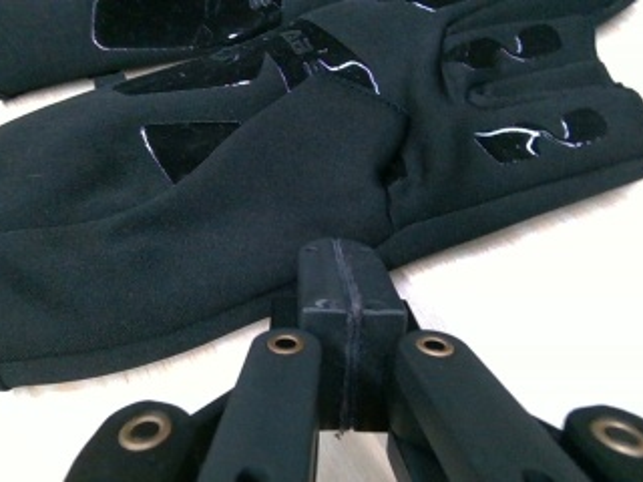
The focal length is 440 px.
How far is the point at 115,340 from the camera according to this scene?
9.2cm

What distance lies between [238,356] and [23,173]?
71 millimetres

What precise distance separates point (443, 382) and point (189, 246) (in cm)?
6.2

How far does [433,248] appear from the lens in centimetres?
10.8

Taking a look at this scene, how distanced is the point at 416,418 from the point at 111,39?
0.543 ft

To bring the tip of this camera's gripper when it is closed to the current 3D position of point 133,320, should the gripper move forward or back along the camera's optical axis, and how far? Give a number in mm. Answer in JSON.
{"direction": "back", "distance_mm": 20}

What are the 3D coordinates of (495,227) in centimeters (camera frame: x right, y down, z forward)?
(4.2, -0.3, 11.0)

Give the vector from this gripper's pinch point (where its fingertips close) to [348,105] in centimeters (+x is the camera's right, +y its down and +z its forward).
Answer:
(0.6, -4.3, 0.6)

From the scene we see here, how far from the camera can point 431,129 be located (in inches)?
4.65

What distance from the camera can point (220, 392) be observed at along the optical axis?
3.50 inches

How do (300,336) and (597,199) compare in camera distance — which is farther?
(597,199)

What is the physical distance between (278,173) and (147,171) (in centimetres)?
3.5

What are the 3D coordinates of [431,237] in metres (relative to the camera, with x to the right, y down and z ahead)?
(0.026, -0.001, 0.109)

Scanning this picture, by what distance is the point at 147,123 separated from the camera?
0.381 feet

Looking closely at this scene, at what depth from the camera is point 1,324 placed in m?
0.090

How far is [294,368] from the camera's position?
63 millimetres

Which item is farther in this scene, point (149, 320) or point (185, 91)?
point (185, 91)

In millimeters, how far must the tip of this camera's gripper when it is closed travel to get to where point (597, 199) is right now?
70

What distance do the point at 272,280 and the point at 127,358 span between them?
3.6cm

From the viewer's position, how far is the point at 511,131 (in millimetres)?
118

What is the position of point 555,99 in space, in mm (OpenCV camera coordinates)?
(65, -39, 126)

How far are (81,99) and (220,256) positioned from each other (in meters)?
0.073

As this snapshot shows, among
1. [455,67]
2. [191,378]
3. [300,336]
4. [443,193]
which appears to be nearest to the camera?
[300,336]

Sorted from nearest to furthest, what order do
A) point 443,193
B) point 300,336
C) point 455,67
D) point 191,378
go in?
1. point 300,336
2. point 191,378
3. point 443,193
4. point 455,67

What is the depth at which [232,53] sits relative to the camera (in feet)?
0.444

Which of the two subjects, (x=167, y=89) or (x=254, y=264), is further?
(x=167, y=89)

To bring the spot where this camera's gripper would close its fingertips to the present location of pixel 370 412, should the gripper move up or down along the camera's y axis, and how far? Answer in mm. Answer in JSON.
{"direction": "down", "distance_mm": 23}
